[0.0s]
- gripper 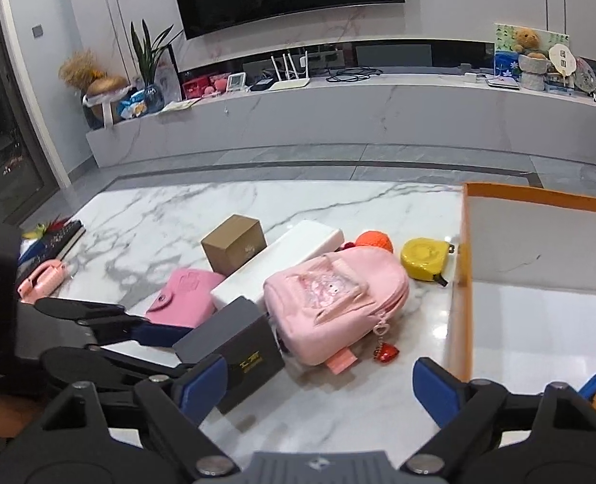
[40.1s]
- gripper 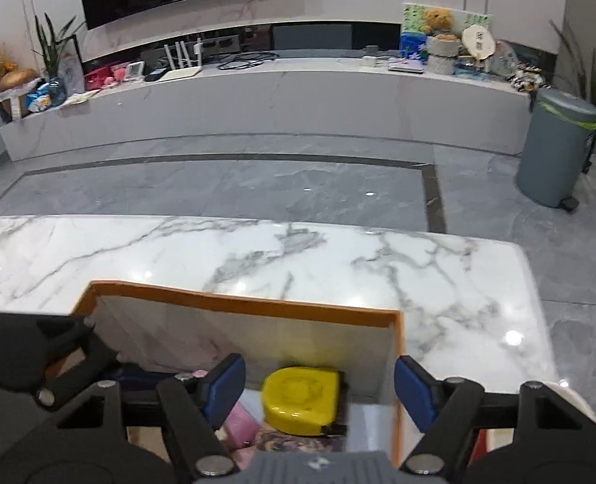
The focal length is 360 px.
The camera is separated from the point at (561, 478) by 0.040 metres.
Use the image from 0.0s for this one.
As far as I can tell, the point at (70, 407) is 0.071 metres from the camera.
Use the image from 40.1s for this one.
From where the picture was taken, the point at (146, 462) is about 0.054 metres away.
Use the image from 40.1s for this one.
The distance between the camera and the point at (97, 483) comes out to 0.046 metres.
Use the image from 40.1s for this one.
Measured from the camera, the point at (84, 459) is 0.052 metres away.
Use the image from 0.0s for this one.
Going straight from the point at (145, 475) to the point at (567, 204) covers 0.359 metres.
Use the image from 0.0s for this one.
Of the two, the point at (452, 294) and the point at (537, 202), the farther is the point at (452, 294).
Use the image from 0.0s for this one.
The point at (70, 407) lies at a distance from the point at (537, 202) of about 0.357 metres.
